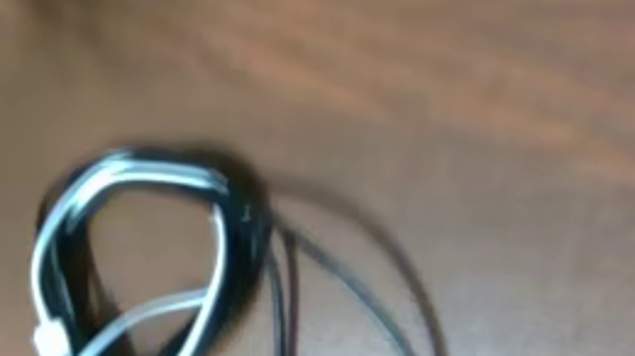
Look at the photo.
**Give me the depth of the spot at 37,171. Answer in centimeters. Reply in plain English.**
Around 39.4 cm.

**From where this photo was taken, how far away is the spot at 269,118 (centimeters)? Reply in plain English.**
33.8 cm or so.

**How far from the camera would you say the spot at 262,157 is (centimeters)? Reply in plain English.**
The spot at 262,157 sits about 33.8 cm away.

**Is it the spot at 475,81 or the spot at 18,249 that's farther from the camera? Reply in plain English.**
The spot at 18,249, it's more distant.

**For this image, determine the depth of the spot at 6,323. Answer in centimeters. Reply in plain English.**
I'd say 39.2 cm.

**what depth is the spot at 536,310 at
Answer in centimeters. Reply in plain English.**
28.5 cm.

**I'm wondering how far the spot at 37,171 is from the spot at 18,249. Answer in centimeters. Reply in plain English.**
Close to 4.2 cm.

